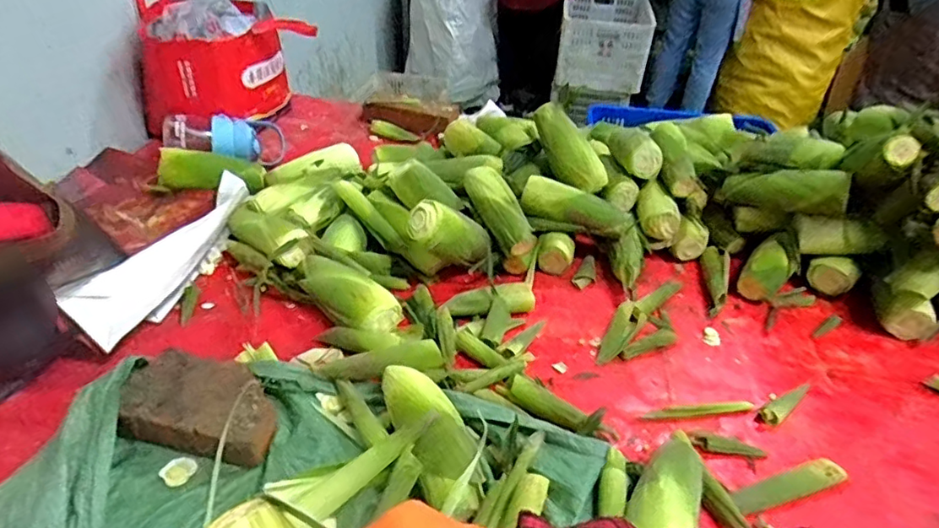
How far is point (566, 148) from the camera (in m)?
1.022
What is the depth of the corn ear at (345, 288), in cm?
86.1
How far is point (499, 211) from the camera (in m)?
0.955
